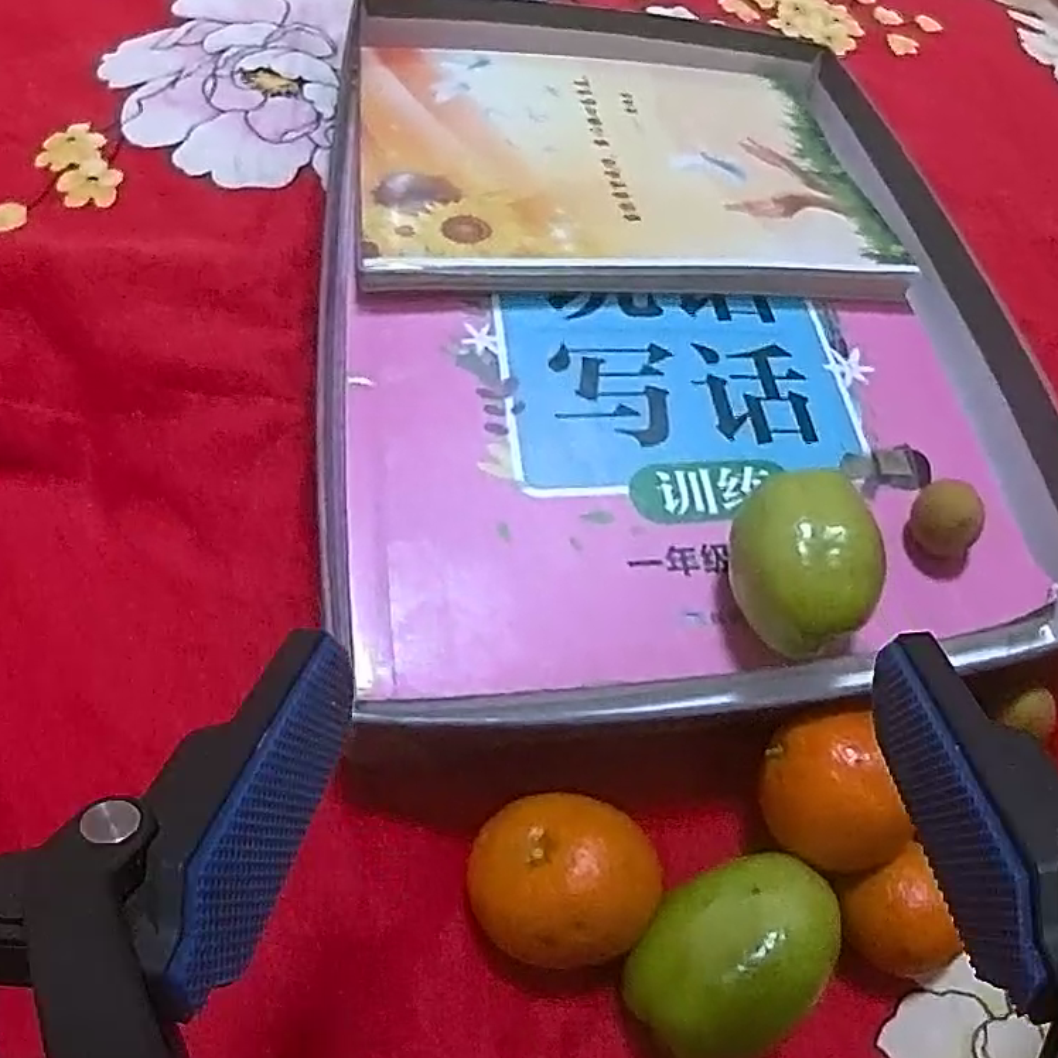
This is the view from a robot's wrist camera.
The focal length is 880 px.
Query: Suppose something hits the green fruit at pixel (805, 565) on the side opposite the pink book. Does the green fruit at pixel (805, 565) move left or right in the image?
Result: left
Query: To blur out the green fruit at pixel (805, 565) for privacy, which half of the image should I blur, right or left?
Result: right
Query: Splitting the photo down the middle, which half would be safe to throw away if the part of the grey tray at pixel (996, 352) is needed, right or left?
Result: left
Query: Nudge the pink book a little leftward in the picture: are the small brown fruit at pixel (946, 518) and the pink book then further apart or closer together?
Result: further apart
